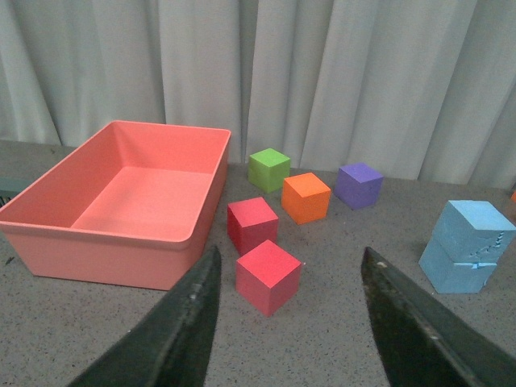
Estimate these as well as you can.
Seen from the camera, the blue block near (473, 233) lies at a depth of 38.7cm.
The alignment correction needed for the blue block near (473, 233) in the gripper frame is 25.4cm right and 16.1cm down.
